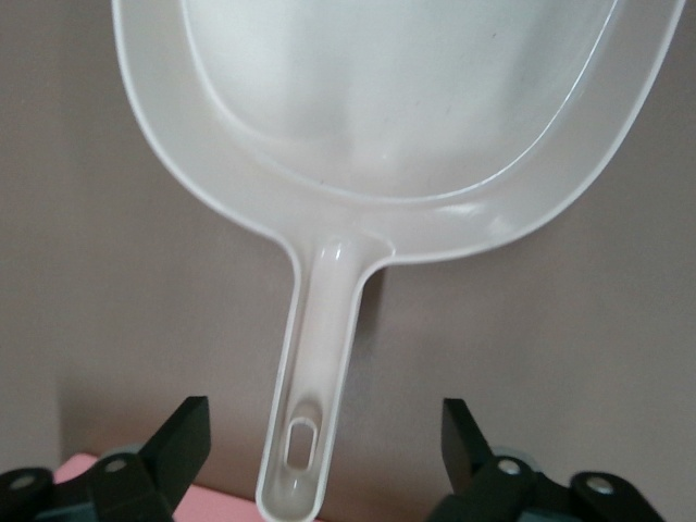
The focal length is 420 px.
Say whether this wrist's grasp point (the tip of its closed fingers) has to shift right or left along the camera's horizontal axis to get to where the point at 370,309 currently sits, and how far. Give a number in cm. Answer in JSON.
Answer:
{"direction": "right", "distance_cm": 2.2}

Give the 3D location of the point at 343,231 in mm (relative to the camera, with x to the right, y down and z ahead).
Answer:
(-4, -16, 195)

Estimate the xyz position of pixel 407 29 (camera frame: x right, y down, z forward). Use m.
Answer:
(0.026, -0.112, 0.198)

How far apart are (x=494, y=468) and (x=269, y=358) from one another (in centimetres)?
19.1

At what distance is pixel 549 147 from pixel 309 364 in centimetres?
15.4

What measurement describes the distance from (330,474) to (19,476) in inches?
9.31

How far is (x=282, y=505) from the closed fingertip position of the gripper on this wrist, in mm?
55

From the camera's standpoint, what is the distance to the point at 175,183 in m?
0.241

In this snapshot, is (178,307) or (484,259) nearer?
(484,259)

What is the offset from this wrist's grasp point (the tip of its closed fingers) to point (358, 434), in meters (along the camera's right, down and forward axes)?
(0.015, 0.053, 0.123)

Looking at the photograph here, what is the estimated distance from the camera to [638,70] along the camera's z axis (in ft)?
0.568

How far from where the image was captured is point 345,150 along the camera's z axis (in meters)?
0.218

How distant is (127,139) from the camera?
0.772 feet

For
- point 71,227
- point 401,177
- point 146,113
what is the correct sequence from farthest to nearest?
point 71,227
point 401,177
point 146,113

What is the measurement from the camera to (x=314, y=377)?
0.632ft

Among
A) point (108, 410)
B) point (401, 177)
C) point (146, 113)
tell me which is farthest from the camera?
point (108, 410)

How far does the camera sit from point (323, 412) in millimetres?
194

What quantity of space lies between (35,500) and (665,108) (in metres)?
0.278

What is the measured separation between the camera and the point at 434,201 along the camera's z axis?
217 millimetres

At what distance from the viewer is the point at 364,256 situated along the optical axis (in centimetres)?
18.7

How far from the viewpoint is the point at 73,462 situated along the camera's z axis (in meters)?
0.311

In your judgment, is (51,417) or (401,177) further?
(51,417)

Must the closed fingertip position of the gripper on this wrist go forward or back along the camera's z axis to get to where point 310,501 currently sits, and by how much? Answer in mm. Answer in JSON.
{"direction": "forward", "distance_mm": 24}

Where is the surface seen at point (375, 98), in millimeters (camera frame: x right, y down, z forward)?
(12, -83, 210)

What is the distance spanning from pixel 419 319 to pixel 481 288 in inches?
1.59

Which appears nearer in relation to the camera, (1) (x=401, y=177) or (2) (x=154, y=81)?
(2) (x=154, y=81)

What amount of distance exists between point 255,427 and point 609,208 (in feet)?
0.855
